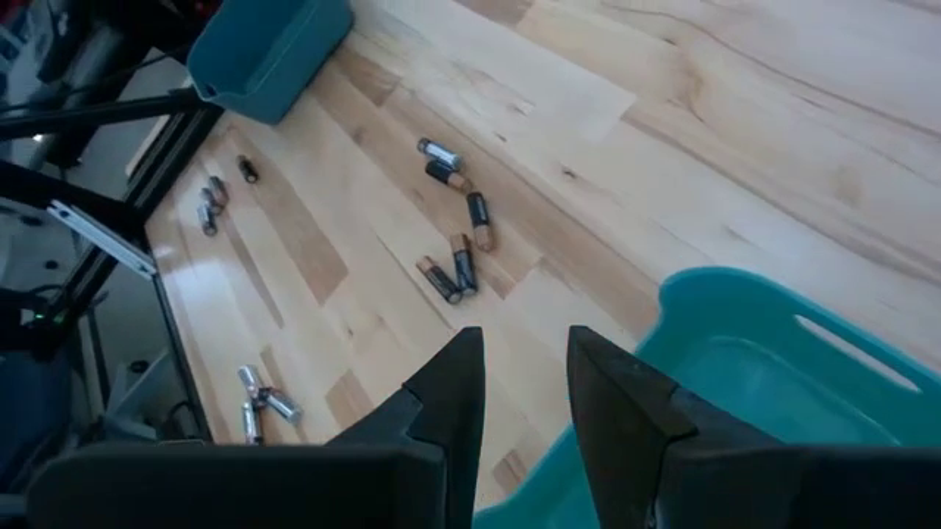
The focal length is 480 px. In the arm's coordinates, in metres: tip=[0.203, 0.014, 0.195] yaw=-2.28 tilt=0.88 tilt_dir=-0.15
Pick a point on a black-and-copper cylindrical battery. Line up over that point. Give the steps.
Black-and-copper cylindrical battery: at (435, 276)
Where the gripper would land: (690, 407)
Offset right in the picture ≈ -0.172 m
Offset up in the picture ≈ 0.107 m
Picture right, in the arm's axes = (cos(yaw), sin(yaw)) = (cos(-2.28), sin(-2.28)) = (-0.651, -0.759)
Picture up, in the arm's axes = (-sin(yaw), cos(yaw)) = (0.759, -0.651)
Move = offset right × picture right + offset up × picture up = -0.172 × (-0.651, -0.759) + 0.107 × (0.759, -0.651) = (0.193, 0.061) m
Goal = tip + move = (0.203, 0.014) + (0.193, 0.061) = (0.396, 0.075) m
Length of the move = √(0.193² + 0.061²) = 0.202 m
Lined up before moving (within 0.02 m)? 0.202 ≥ 0.02, so no
